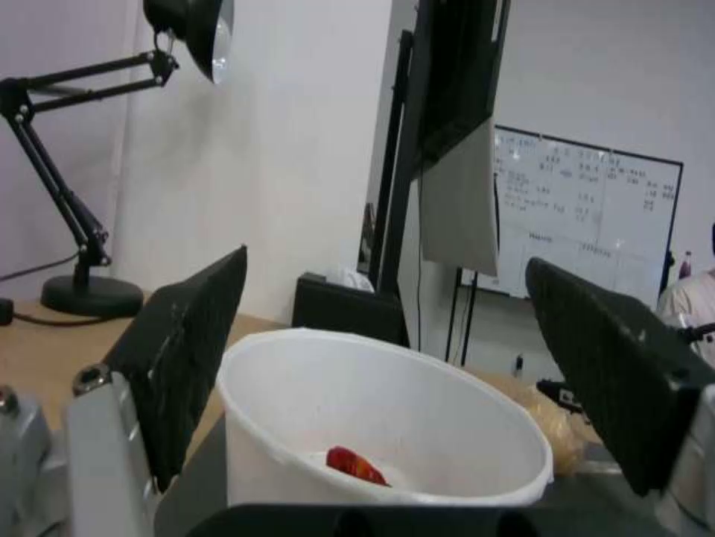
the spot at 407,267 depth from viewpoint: 296.8 cm
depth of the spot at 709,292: 174.6 cm
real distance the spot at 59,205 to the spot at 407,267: 254.2 cm
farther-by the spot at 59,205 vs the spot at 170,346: 51.7 cm
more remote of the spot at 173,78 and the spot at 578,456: The spot at 173,78
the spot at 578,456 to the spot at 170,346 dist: 48.1 cm
